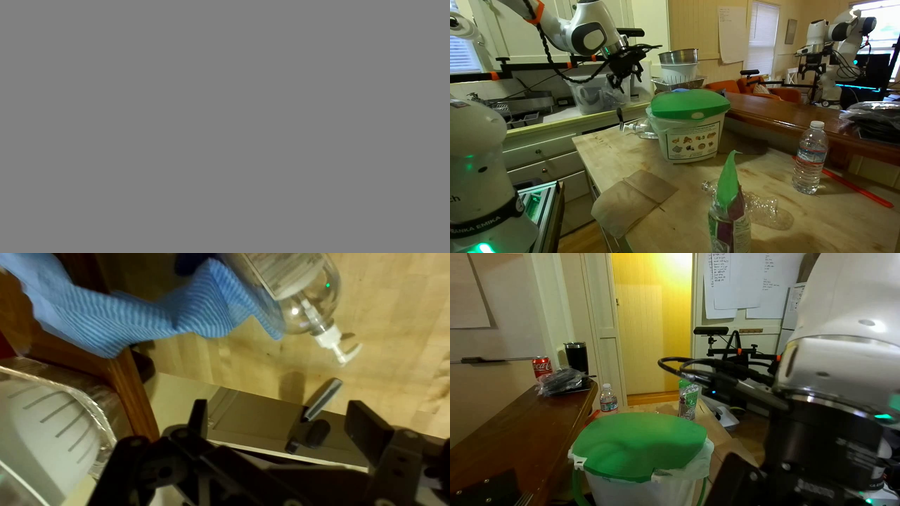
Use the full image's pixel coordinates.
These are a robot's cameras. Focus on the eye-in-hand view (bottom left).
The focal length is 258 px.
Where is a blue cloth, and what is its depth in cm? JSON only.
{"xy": [140, 319], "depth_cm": 27.5}
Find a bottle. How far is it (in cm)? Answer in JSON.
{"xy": [302, 288], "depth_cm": 28.4}
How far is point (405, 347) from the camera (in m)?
0.338
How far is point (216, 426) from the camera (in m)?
0.970
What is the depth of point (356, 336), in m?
0.359
